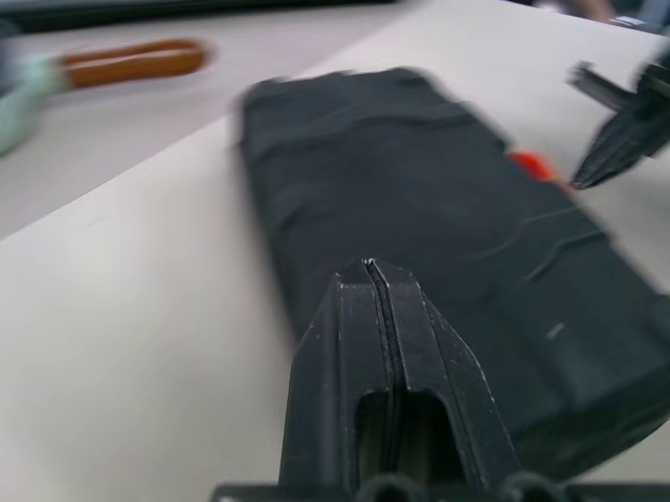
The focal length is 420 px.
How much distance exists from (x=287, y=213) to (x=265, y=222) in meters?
0.01

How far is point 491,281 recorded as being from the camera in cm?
15.0

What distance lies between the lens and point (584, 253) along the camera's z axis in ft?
0.54

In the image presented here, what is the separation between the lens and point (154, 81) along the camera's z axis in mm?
364

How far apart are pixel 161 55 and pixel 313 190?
24.7 centimetres

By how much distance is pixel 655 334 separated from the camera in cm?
13.8

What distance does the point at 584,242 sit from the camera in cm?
16.7

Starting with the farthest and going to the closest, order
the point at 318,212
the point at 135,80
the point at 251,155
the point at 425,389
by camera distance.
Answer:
the point at 135,80 → the point at 251,155 → the point at 318,212 → the point at 425,389

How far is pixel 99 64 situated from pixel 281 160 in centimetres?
22.7

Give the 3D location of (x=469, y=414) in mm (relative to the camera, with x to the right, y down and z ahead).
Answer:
(19, 22, 57)

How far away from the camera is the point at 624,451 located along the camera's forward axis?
148mm

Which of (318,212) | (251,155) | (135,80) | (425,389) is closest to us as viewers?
(425,389)

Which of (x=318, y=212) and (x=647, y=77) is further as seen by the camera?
(x=647, y=77)

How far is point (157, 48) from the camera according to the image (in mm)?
338

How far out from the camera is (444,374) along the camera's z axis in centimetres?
6.1

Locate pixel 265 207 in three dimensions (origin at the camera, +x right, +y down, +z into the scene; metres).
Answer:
(-0.032, -0.021, 0.191)

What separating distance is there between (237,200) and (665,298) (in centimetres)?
20.8

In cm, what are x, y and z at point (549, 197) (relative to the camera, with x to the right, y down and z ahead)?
(10.2, -2.7, 19.6)

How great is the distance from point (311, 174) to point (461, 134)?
9.7 cm

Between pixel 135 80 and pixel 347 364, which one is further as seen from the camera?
pixel 135 80

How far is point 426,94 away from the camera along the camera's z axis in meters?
0.27

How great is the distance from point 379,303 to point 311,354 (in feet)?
0.05
